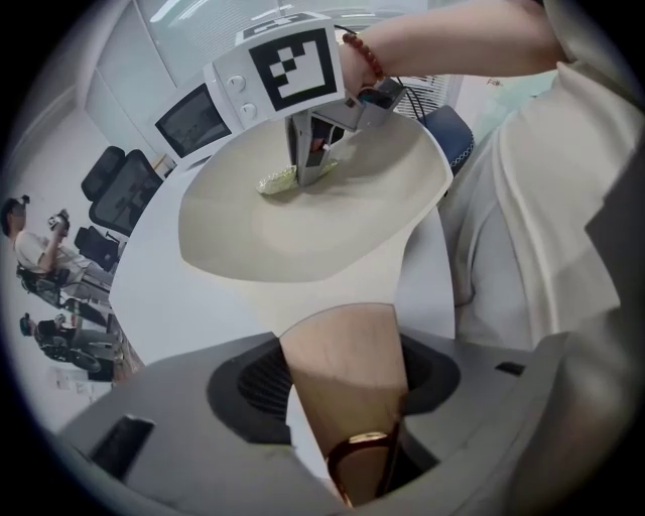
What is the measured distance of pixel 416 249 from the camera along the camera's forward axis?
0.163 meters

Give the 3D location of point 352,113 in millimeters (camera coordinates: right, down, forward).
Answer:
(20, -137, 116)

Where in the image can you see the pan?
(301,227)

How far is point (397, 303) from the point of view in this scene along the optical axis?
14.4 centimetres

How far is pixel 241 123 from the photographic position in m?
0.281

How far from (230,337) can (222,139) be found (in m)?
0.505

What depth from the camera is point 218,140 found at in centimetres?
32.1

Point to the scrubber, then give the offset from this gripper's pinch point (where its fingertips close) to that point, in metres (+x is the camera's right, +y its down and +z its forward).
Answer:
[278,181], offset (-0.084, -0.156, 0.088)

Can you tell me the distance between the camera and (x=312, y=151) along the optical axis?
0.513 ft

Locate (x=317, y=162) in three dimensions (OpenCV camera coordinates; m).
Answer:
(-0.017, -0.114, 0.173)

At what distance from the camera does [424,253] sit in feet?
0.523

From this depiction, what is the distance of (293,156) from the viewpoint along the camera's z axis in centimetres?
18.9

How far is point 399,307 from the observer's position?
0.142m
